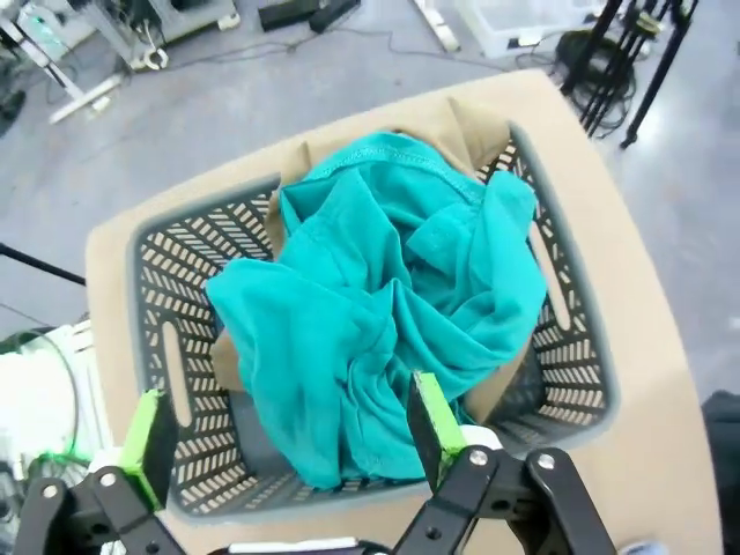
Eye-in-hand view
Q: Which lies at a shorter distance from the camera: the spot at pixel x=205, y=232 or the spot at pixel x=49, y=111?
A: Of the spot at pixel x=205, y=232 and the spot at pixel x=49, y=111, nearest the camera position is the spot at pixel x=205, y=232.
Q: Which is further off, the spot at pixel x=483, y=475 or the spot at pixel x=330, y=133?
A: When the spot at pixel x=483, y=475 and the spot at pixel x=330, y=133 are compared by camera distance, the farther is the spot at pixel x=330, y=133.
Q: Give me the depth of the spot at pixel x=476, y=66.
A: From where the picture was taken, the spot at pixel x=476, y=66 is about 1476 mm away.
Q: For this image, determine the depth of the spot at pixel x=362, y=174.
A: By my estimate, the spot at pixel x=362, y=174 is 240 mm from the camera.
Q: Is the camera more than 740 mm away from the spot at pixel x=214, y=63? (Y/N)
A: Y.
